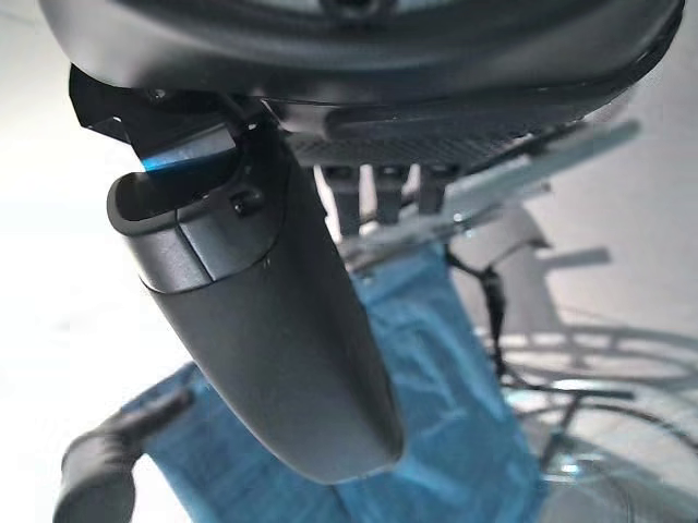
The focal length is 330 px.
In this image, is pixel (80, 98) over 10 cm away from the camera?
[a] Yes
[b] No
b
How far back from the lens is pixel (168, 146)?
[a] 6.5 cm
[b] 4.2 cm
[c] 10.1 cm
a
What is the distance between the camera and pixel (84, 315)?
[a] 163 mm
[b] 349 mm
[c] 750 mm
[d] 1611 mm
c
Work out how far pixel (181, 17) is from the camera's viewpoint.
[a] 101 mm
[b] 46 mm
b
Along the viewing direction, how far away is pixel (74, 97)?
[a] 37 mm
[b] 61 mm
b
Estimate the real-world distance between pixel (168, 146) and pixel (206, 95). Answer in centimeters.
1.2 cm
